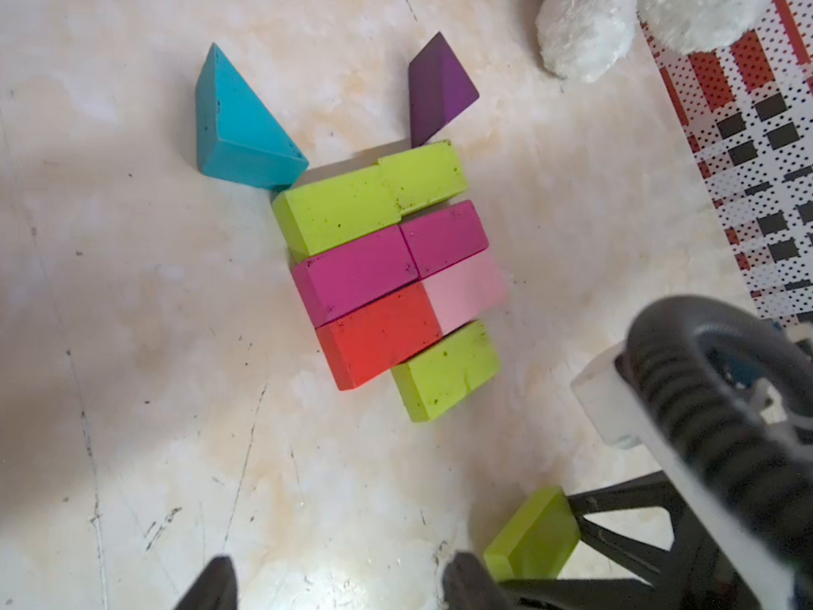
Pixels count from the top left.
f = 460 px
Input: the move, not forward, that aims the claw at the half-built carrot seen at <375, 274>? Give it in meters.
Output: 0.017 to the right, then 0.005 up
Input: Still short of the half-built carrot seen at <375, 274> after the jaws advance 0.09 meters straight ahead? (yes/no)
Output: yes
